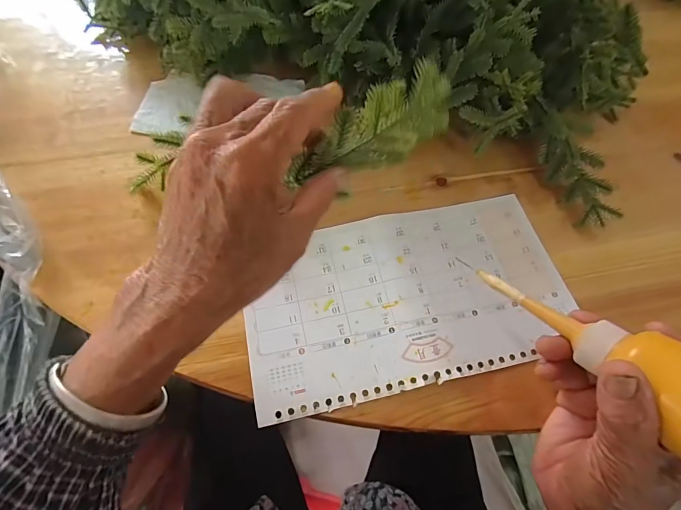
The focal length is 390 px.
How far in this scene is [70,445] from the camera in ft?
0.532

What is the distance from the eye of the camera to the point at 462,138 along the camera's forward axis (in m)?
0.376

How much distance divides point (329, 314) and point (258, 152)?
0.157 meters

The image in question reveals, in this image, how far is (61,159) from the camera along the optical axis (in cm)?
34.5

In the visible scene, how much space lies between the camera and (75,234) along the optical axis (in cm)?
31.3

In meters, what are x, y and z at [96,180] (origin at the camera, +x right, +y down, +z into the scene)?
(-0.214, -0.066, 0.338)

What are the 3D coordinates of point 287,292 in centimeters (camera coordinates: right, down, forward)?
(-4.1, 2.9, 29.8)

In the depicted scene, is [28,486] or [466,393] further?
[466,393]

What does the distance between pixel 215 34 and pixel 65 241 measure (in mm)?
224

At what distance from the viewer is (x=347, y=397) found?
262mm

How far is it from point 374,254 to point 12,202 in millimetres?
290

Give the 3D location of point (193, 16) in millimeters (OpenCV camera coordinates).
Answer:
(-131, -212, 343)

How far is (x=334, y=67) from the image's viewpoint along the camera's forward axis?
1.107ft

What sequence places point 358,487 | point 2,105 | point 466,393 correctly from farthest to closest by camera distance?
1. point 358,487
2. point 2,105
3. point 466,393

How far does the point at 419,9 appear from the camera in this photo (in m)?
0.337

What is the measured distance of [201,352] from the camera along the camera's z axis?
274 millimetres

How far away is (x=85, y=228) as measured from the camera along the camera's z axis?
0.317m

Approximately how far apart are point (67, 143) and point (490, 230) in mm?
392

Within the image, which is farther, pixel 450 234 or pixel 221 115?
pixel 450 234

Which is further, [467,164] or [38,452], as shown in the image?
[467,164]

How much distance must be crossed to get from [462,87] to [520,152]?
0.088 m

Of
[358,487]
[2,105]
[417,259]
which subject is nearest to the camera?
[417,259]

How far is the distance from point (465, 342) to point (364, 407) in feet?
0.286
